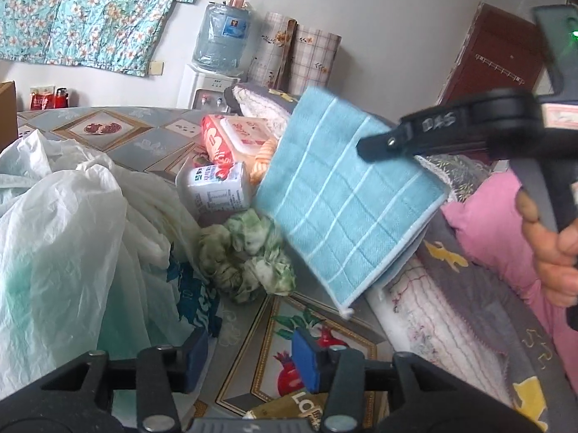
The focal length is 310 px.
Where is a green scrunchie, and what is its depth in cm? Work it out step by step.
Position in the image: (253, 236)
Edge pixels: (229, 218), (256, 296)
Span in the image = √((256 − 229)² + (296 − 218)²) = 83 px
True span ≈ 7.2 cm
Depth = focal length × true span / span in the image = 310 × 7.2 / 83 = 26.9 cm
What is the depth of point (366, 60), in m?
1.640
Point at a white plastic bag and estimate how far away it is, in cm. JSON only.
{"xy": [48, 240], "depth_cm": 12.7}
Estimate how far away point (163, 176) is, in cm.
35.9
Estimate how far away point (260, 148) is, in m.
0.380
